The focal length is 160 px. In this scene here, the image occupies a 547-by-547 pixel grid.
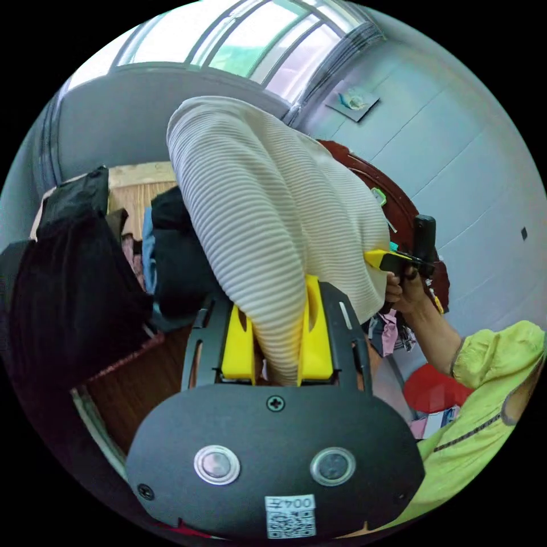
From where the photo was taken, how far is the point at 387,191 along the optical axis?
3.924 feet

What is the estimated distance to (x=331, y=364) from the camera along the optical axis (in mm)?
65

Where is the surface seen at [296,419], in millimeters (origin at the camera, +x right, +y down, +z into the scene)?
(7, 47, 42)

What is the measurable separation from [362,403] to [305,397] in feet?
0.07

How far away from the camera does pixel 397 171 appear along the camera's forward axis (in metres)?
1.11

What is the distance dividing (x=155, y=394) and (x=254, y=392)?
1.315 feet

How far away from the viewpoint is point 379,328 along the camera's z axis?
80.6 centimetres

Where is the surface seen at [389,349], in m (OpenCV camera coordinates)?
(0.682, 0.421, 0.774)

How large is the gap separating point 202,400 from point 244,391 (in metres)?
0.02

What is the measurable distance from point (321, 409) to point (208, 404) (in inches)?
1.59

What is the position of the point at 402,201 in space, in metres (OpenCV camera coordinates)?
(1.188, -0.734, 1.130)

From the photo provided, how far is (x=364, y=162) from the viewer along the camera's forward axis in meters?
1.23

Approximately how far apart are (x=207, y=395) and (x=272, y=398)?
24 millimetres

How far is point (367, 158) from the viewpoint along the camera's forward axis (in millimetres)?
1261

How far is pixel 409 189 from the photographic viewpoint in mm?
1109

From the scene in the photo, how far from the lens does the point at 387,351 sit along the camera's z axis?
76.1 cm

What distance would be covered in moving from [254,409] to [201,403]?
0.02 m

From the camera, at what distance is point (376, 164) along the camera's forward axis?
1231 mm
